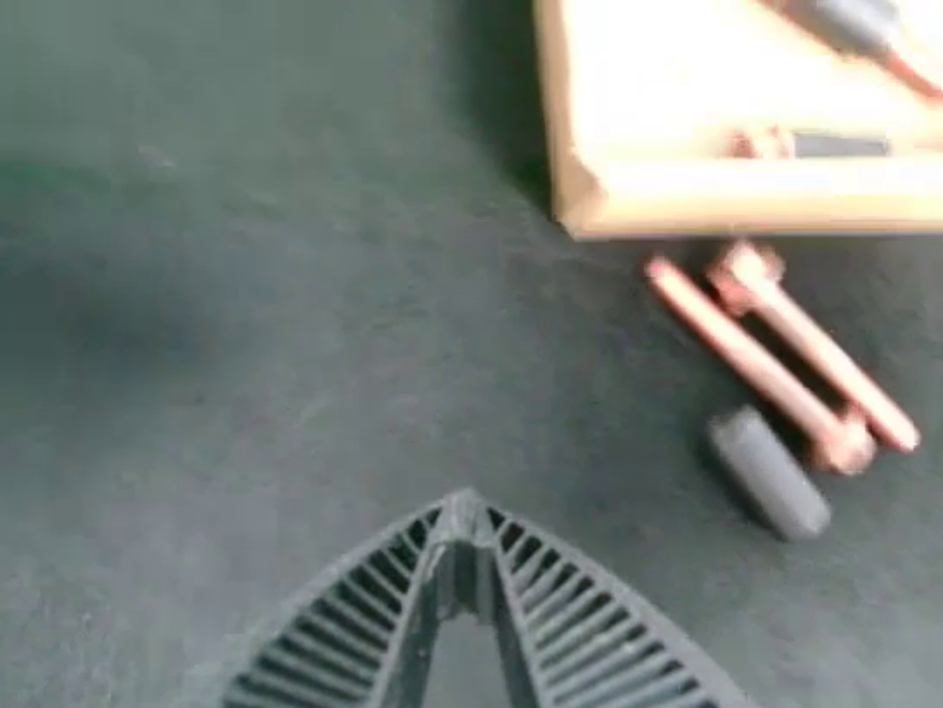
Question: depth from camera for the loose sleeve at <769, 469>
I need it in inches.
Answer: Approx. 8.1 inches

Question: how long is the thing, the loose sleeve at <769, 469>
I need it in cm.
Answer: Approx. 4.1 centimeters

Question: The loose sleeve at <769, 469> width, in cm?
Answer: Approx. 1.8 centimeters

